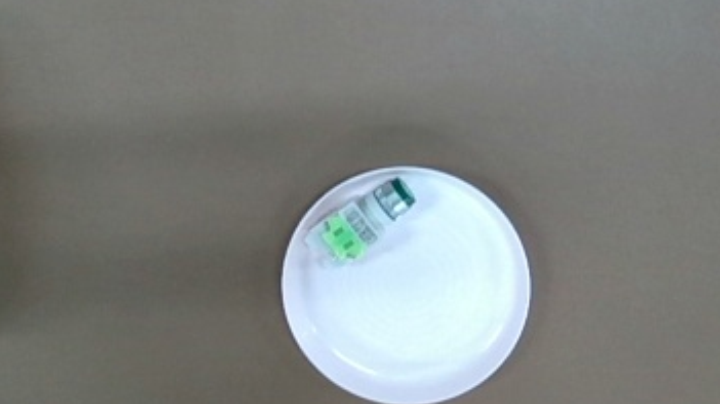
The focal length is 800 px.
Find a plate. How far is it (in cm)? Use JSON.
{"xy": [413, 322], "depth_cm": 61.0}
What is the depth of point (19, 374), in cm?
63.5
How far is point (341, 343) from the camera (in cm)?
61.4
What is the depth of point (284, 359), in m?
0.62
